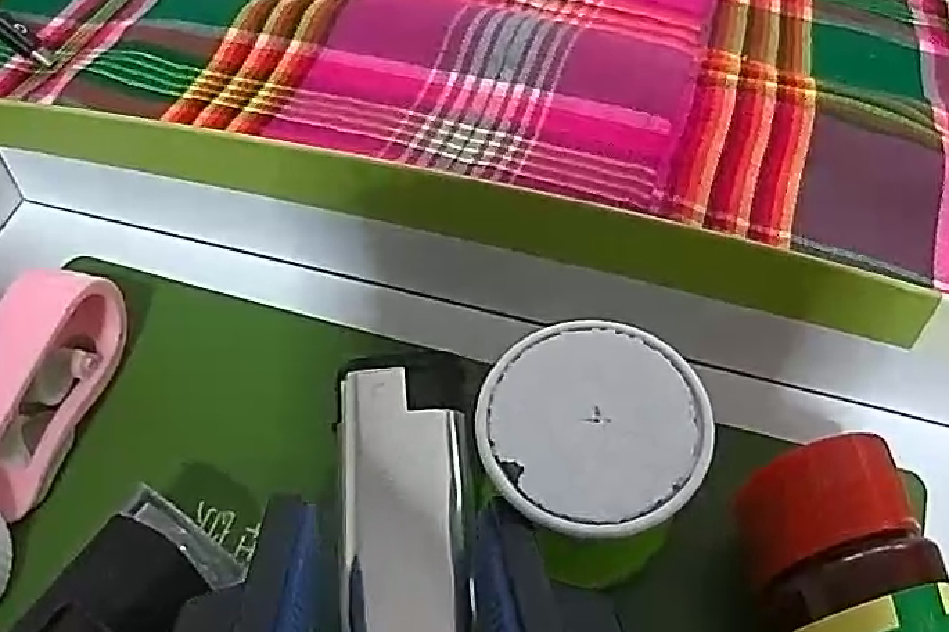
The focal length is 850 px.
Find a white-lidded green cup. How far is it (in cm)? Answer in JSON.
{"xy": [595, 455], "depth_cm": 11.3}
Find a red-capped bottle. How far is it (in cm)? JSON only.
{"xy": [865, 580], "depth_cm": 9.9}
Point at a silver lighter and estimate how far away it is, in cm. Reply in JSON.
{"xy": [403, 560], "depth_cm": 13.0}
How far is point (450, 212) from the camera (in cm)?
15.0
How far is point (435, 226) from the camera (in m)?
0.154
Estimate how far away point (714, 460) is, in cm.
14.4
